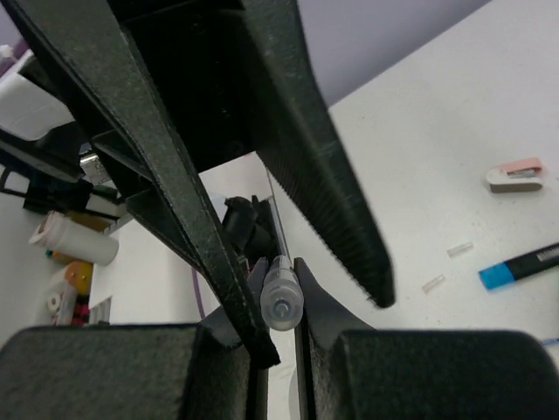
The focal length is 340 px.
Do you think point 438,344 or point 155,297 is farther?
point 155,297

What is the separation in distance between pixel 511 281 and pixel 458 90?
0.340 metres

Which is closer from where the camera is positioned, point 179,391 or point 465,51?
point 179,391

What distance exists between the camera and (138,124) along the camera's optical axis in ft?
0.199

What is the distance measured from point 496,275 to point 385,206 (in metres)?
0.196

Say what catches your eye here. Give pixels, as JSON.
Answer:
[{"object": "clear grey pen", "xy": [281, 300]}]

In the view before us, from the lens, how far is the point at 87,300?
2296mm

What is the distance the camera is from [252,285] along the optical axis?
0.361 ft

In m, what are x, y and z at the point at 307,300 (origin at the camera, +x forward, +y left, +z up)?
(0.096, -0.006, -0.024)

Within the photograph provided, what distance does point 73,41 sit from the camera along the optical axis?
2.40 inches

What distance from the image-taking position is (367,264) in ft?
0.216

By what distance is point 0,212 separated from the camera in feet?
7.425

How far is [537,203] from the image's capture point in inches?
17.70

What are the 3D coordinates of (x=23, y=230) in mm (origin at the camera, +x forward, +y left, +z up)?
(2357, 1828, -105)

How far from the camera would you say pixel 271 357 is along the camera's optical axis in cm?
8.1

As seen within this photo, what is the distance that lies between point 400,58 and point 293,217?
0.422 metres

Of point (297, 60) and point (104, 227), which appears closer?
point (297, 60)

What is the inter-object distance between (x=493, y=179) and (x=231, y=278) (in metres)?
0.499
